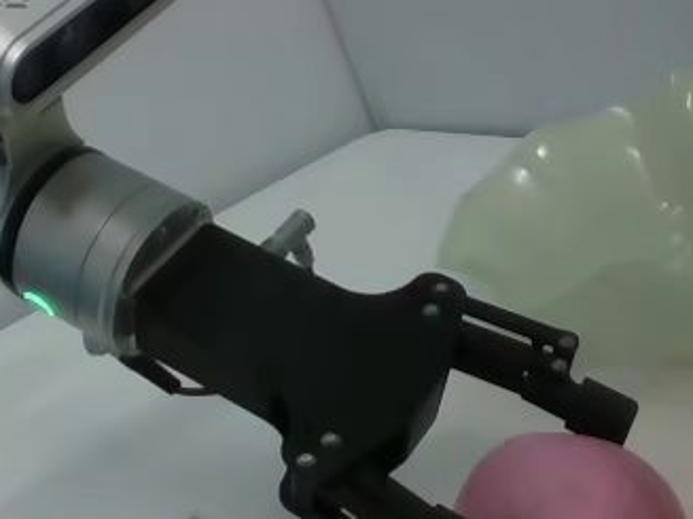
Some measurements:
How far off is the surface at <407, 412> from whoever took this picture? 36 cm
Please tell me the depth of the surface at <153, 267> as seen from the camera. 39 cm
For the surface at <166, 473> and the surface at <679, 301>, how much farther from the camera is the first? 10 cm
